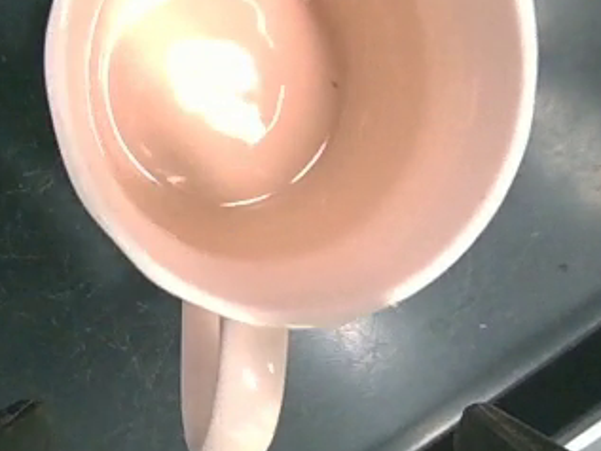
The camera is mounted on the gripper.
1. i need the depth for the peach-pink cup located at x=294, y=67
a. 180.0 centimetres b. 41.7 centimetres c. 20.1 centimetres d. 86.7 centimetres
c
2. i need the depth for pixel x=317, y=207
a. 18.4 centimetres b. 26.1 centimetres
a
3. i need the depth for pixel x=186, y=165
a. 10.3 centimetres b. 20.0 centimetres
b
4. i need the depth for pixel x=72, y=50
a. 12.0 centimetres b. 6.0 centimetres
a
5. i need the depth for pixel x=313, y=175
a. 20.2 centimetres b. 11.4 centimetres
a
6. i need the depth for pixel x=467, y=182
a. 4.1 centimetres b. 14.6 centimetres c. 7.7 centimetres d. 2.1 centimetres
b
